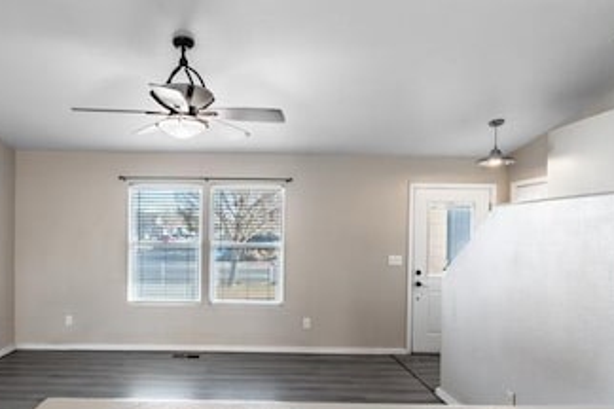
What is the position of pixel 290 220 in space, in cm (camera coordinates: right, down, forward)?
(-24, 21, 552)

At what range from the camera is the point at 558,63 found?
373cm

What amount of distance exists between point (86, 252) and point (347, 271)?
3.10 metres

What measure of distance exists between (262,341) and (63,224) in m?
2.73

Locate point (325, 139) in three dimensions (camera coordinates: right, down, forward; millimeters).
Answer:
(135, -671, 5067)

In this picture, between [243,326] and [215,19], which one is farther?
[243,326]

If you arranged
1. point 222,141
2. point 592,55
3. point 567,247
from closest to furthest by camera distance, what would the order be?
point 567,247 → point 592,55 → point 222,141

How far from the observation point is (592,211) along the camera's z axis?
8.87 feet

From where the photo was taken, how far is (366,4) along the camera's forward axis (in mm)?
2866

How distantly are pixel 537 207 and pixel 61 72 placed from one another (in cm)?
346

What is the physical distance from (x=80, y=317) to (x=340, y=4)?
4.39 m

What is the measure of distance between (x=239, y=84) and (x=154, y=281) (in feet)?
9.16

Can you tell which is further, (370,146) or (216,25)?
(370,146)

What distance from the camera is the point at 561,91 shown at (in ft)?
13.9

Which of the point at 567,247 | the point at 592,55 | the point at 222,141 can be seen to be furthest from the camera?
the point at 222,141

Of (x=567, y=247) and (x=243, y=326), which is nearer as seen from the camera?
(x=567, y=247)

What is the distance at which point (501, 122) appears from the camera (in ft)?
15.7

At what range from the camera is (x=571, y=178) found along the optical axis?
3.99 m

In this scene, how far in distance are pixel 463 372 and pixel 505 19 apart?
8.40 ft

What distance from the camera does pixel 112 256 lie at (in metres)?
5.21

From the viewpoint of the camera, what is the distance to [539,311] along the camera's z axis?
3.01m

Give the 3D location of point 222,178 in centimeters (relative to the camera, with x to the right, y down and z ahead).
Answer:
(-104, -28, 542)

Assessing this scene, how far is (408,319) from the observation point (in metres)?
5.59
